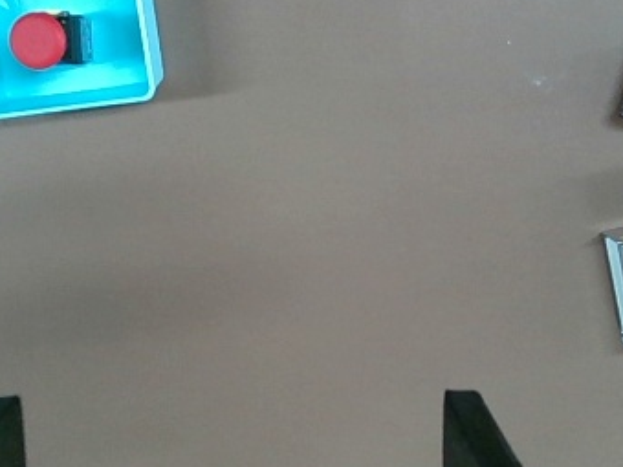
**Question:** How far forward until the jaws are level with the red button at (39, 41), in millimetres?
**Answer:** 325

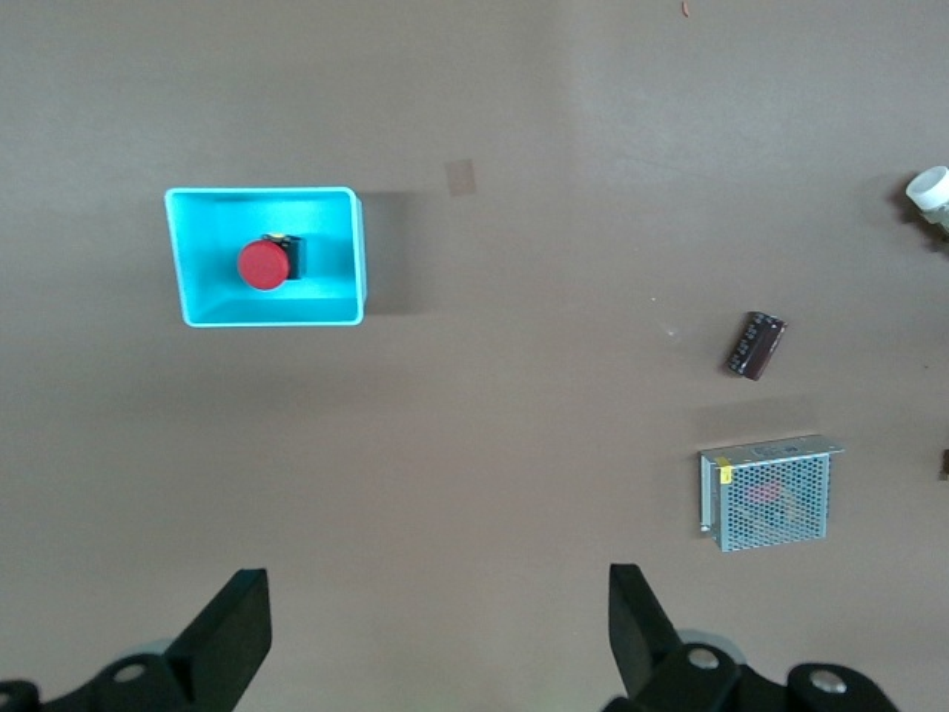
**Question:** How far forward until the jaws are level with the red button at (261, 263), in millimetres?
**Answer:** 290

